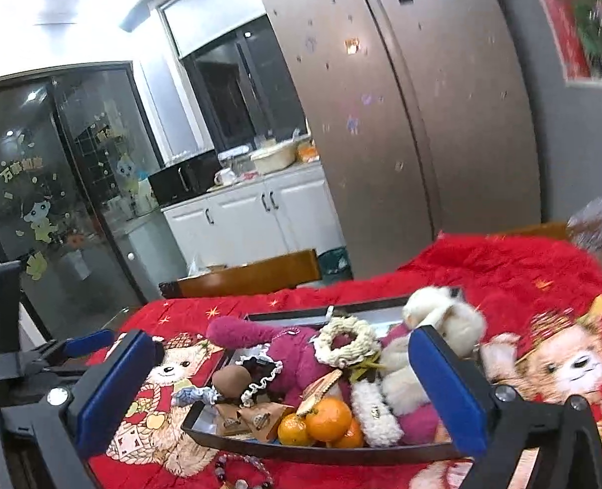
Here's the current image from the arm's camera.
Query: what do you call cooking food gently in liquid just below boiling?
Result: simmering
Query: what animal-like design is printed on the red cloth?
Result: teddy bears
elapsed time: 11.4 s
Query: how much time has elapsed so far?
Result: 11.4 s have elapsed so far.
Query: depth of the point located at (291, 355)
Give it in centimetres.
Result: approximately 31.3cm
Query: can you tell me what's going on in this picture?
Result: a gripper is positioned over a table with a red cloth, where a dark tray holds oranges, plush-looking items and other small things, with a kitchen area behind.
Query: Between the tray located at (316, 452) and the point located at (291, 355), what's the distance (centimetres)?
Result: approximately 11.2cm
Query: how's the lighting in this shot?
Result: it's bright overall, with the upper left washed out to white.
